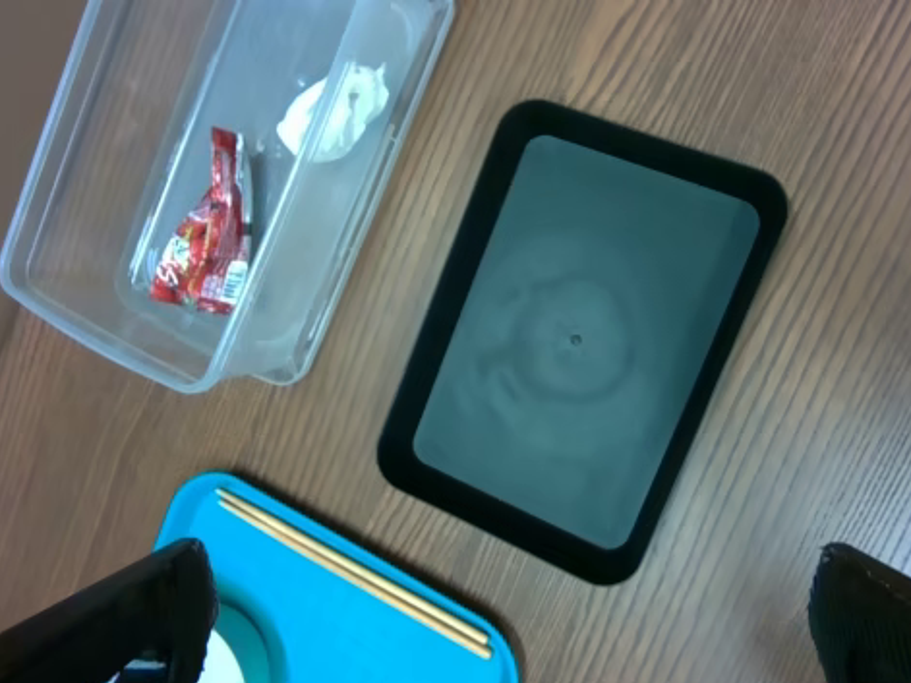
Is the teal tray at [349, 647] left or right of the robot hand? left
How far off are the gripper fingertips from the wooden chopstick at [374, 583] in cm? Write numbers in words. forty centimetres
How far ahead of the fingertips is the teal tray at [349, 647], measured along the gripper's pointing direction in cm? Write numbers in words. twenty-six centimetres
